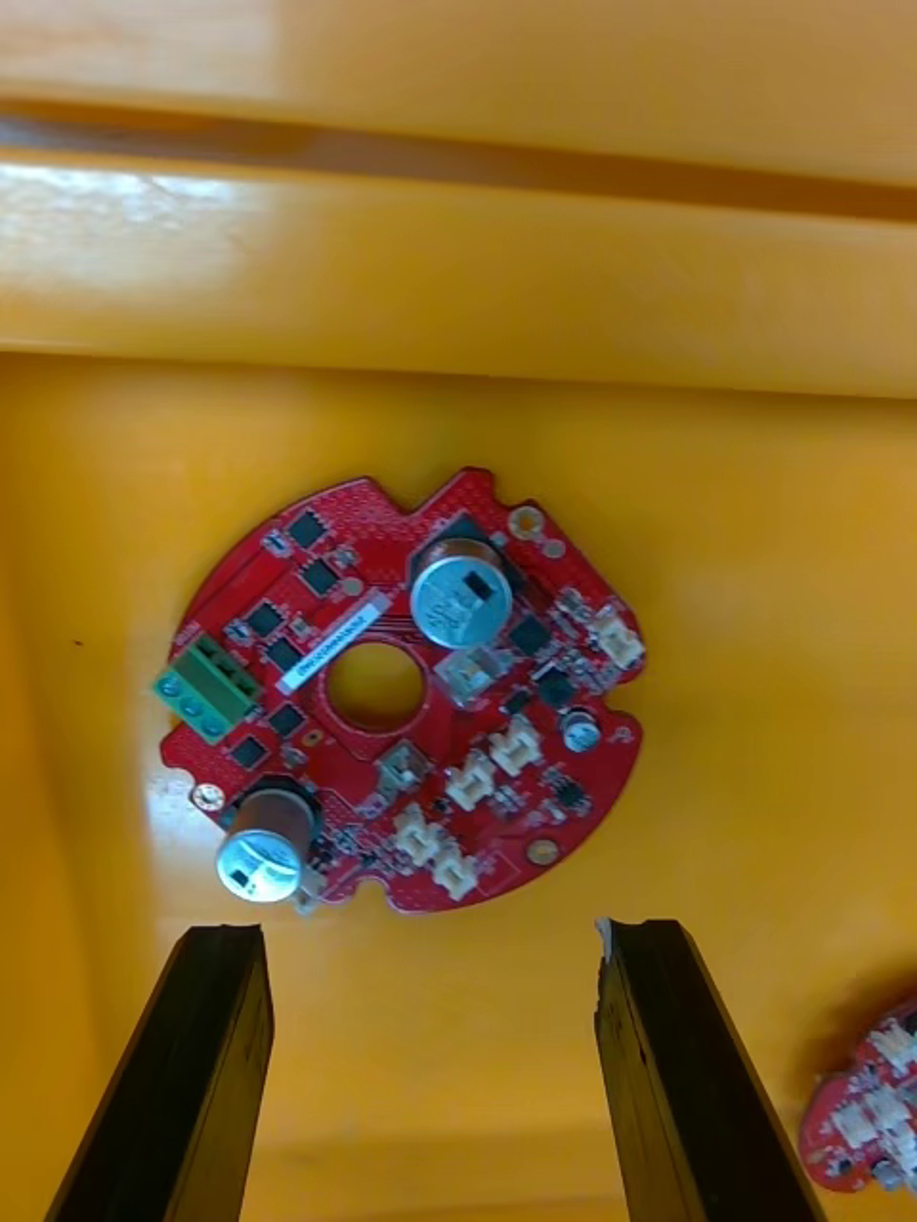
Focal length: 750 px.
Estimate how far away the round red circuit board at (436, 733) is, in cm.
15.4
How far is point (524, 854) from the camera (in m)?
0.157
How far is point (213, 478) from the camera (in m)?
0.132
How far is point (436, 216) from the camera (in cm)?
6.0
